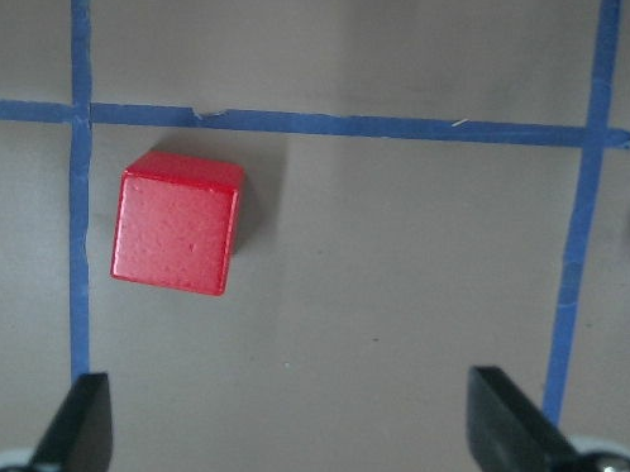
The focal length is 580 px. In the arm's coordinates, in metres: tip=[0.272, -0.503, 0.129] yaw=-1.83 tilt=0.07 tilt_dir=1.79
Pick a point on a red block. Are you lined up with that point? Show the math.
Red block: pixel (179, 203)
Going straight down, the gripper lands at: (283, 253)
Gap right in the image ~ -0.041 m
Gap up in the image ~ 0.038 m
Image right, in the arm's axes = (cos(yaw), sin(yaw)) = (cos(-1.83), sin(-1.83)) = (-0.256, -0.967)
Image up, in the arm's axes = (-sin(yaw), cos(yaw)) = (0.967, -0.256)
Move = gap right * image right + gap up * image up = -0.041 * (-0.256, -0.967) + 0.038 * (0.967, -0.256) = (0.047, 0.030) m
Target = tip + move = (0.272, -0.503) + (0.047, 0.030) = (0.319, -0.473) m
Distance to move = sqrt(0.047**2 + 0.030**2) = 0.056 m
Lined up (within 0.02 m)? 0.056 >= 0.02, so no
